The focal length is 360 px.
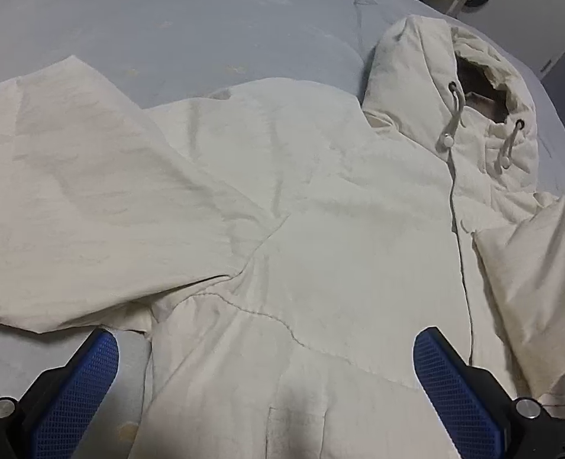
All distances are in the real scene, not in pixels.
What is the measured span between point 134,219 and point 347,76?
0.339 meters

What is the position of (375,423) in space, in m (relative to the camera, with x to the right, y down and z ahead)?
(0.055, 0.113, 0.186)

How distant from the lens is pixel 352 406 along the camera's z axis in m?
0.190

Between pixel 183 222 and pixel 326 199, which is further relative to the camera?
pixel 326 199

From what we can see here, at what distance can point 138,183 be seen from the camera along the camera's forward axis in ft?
0.651

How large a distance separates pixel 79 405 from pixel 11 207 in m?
0.154

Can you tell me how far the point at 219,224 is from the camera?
20.6cm

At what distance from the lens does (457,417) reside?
76 mm

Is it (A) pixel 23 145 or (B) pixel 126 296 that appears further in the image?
(A) pixel 23 145

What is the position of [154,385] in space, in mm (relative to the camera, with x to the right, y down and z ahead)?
(-63, 77, 159)

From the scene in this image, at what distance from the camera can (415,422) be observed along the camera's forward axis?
0.196 meters

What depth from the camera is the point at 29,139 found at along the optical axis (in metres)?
0.194

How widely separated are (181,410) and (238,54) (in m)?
0.359

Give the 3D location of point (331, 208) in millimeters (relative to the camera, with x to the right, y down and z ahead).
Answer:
(35, -15, 259)

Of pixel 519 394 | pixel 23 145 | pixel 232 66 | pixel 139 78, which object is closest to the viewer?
pixel 23 145

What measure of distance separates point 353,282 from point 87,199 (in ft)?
0.580

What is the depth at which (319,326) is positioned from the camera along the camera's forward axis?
0.213 metres

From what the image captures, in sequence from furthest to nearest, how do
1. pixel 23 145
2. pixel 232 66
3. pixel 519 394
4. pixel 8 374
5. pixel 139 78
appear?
pixel 232 66 → pixel 139 78 → pixel 519 394 → pixel 23 145 → pixel 8 374

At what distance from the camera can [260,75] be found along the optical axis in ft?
1.190

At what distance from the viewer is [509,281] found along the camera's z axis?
0.892ft

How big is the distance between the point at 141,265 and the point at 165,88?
0.207 m

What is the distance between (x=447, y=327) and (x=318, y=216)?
13.3 cm
